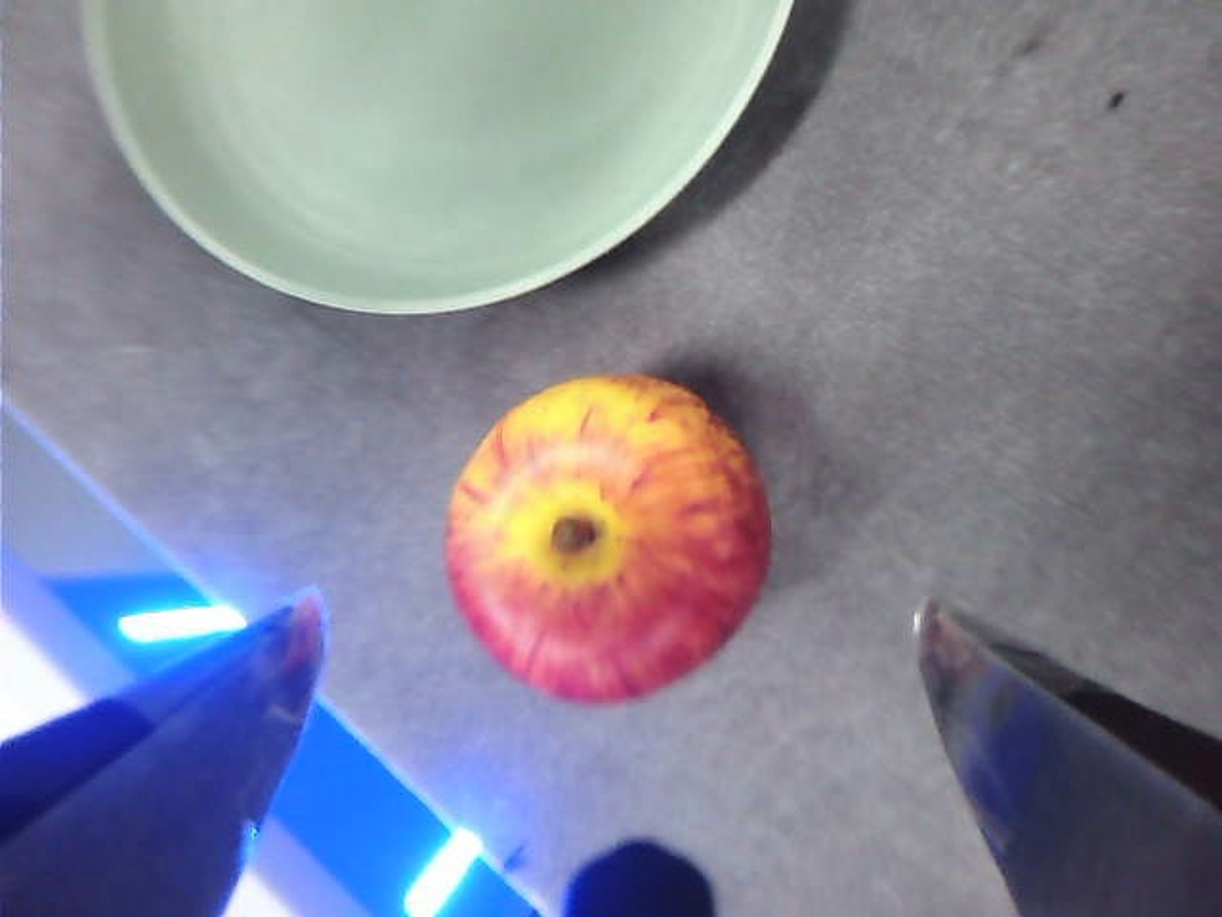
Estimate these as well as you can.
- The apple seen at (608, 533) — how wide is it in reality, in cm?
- Around 6.6 centimetres across.
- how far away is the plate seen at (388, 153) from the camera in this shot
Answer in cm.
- 24.9 centimetres, roughly.
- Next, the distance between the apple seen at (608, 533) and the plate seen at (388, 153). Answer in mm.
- About 144 millimetres, straight-line.
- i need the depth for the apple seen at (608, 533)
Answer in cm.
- That's 17.1 centimetres.
